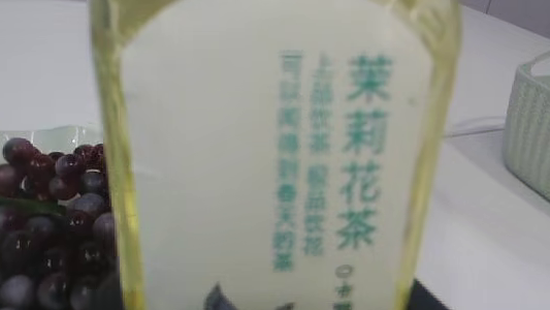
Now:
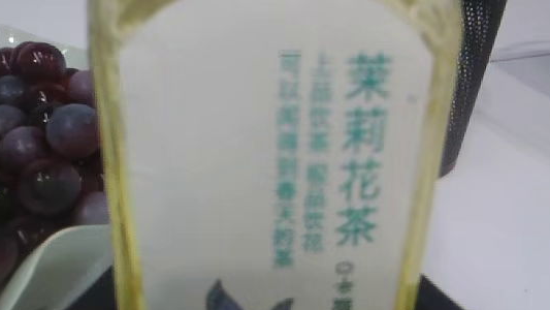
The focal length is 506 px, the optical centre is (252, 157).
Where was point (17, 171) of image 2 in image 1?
[104, 240]
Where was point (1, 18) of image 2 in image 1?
[58, 93]
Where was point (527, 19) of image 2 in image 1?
[484, 95]
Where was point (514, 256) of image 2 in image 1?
hidden
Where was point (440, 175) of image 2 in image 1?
hidden
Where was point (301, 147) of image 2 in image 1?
moved
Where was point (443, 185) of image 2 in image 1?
hidden
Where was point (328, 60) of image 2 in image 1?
moved
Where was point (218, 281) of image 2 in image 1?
moved
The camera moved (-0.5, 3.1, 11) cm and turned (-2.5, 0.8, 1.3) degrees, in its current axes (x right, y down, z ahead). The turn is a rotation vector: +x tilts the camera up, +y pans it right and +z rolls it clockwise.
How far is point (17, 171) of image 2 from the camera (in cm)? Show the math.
In image 1: (104, 240)
Lens distortion: small
Without the rotation = (104, 240) rotated by (2.5, -0.8, -1.3) degrees = (99, 221)
Shift in x = 99 − 17 = 82 px
Pixels from centre = 99 − 252 = -153 px
Depth = (focal length × move right − pixels from centre × move ahead) / shift = (506 × (-0.5) − (-153) × 11) / 82 = (-253 − (-1683)) / 82 = 1430 / 82 = 17.4 cm
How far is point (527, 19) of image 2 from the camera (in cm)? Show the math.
In image 1: (484, 95)
Lens distortion: small
Without the rotation = (484, 95) rotated by (2.5, -0.8, -1.3) degrees = (475, 68)
Shift in x = 475 − 527 = -52 px
Pixels from centre = 475 − 252 = 223 px
Depth = (focal length × move right − pixels from centre × move ahead) / shift = (506 × (-0.5) − 223 × 11) / (-52) = (-253 − 2453) / (-52) = -2706 / (-52) = 52.0 cm
